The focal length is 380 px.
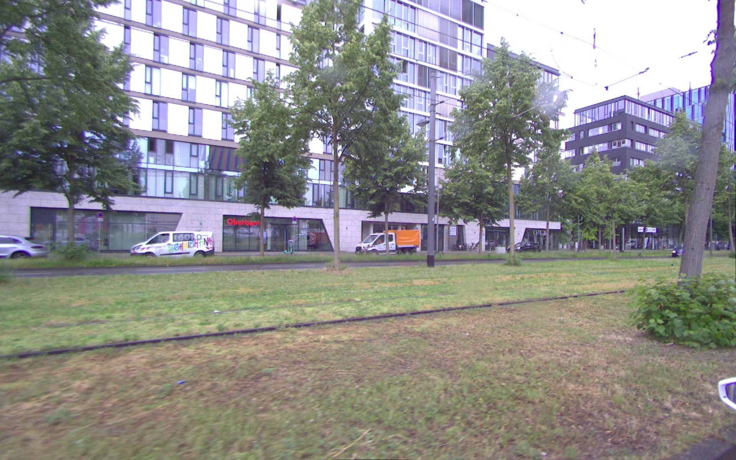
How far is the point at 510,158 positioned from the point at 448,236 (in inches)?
1094

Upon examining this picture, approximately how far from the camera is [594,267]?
16971mm

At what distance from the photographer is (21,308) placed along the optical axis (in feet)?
21.0

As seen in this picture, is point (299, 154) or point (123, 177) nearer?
point (299, 154)

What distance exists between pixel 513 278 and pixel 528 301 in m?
3.94

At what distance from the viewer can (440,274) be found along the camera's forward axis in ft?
44.4

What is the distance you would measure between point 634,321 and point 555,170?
37736mm

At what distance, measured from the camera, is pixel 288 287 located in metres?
9.33

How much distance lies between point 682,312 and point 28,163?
25.0 meters

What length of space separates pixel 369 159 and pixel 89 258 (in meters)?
15.6

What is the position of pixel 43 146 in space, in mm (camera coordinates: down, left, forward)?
(-4484, 17640, 20344)

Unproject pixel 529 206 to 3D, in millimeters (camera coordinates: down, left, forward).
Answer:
(-2663, -16628, 39660)

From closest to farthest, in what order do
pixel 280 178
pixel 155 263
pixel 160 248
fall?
pixel 155 263 < pixel 160 248 < pixel 280 178

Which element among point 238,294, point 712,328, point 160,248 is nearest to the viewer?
point 712,328

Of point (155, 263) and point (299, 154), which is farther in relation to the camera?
point (155, 263)

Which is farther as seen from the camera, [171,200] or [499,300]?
[171,200]

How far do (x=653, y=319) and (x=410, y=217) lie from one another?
1677 inches

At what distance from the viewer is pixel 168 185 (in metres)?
34.3

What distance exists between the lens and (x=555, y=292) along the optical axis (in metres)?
9.33

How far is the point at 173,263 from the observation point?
21196mm

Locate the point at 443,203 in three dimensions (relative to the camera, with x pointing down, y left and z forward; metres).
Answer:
(-2.68, -7.00, 36.24)

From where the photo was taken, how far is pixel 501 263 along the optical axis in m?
18.5

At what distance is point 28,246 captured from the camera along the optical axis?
20471 mm
